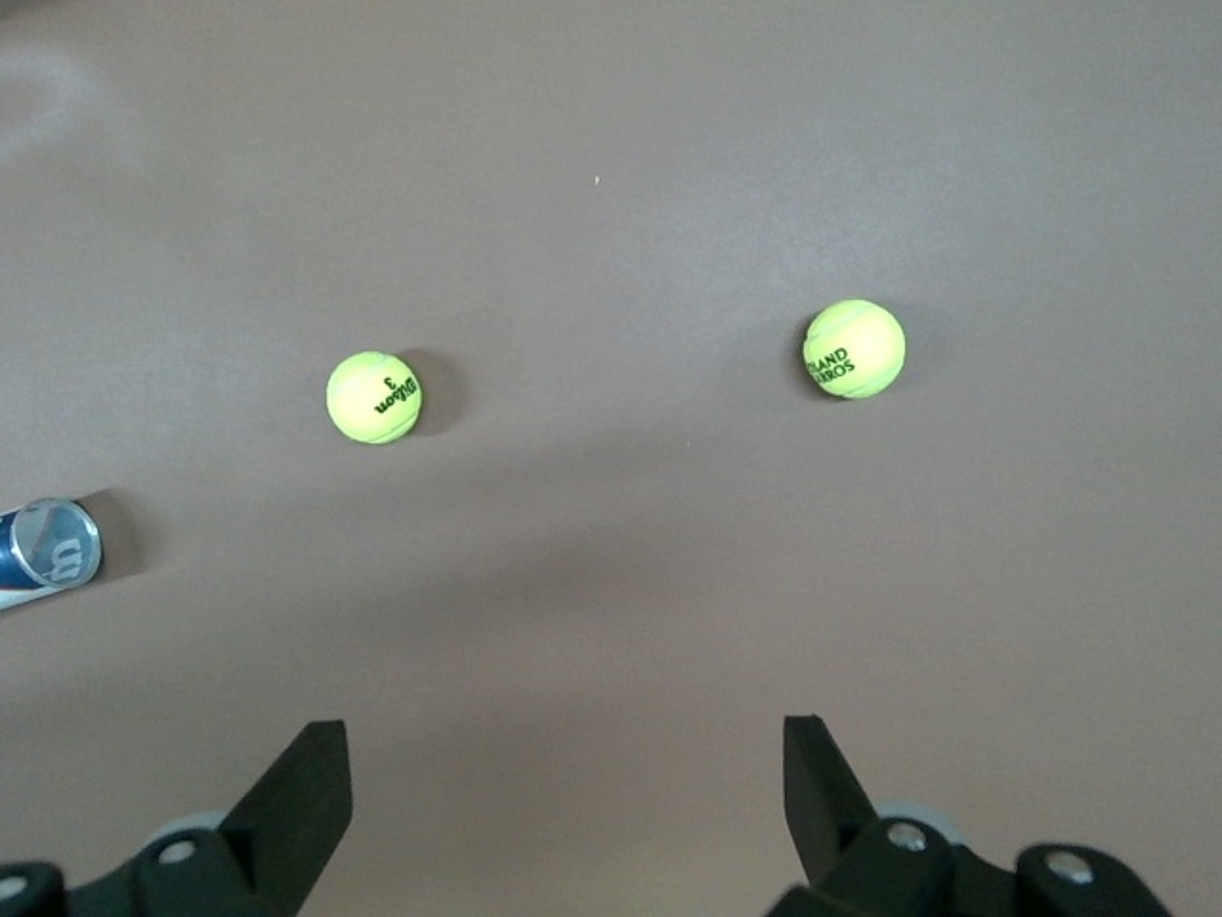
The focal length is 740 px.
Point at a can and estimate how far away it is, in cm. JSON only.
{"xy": [48, 535], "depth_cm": 55.2}
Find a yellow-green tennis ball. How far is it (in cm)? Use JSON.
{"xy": [854, 339], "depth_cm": 49.4}
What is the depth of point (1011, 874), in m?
0.102
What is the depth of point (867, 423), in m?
0.559
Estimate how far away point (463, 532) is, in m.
0.598
